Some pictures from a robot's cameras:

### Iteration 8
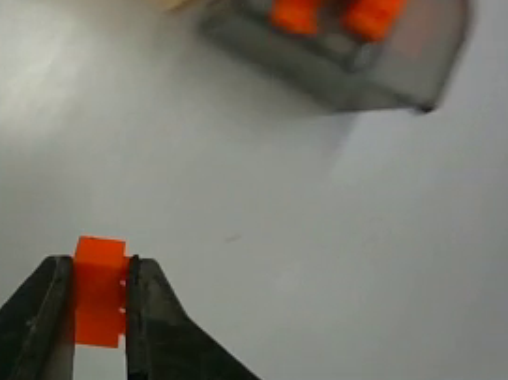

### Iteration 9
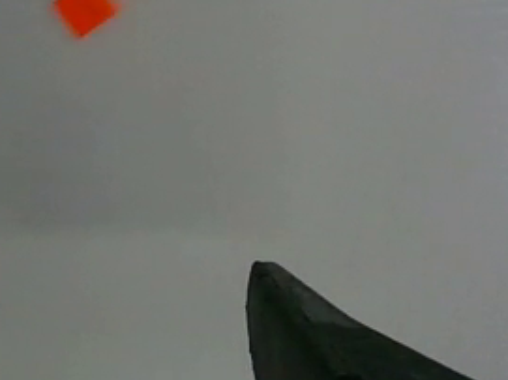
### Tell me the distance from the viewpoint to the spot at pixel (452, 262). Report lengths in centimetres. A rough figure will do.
28 centimeters

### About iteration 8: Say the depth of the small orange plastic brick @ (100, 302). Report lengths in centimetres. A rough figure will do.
14 centimeters

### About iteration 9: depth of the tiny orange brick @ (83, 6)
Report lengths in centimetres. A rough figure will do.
24 centimeters

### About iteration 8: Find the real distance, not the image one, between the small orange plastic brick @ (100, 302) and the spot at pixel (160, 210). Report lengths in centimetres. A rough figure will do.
15 centimeters

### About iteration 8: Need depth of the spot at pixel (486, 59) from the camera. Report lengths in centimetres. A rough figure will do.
34 centimeters

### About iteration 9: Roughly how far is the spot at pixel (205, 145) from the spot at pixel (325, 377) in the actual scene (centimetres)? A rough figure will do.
18 centimeters

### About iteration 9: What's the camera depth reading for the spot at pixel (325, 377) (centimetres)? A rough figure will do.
9 centimeters

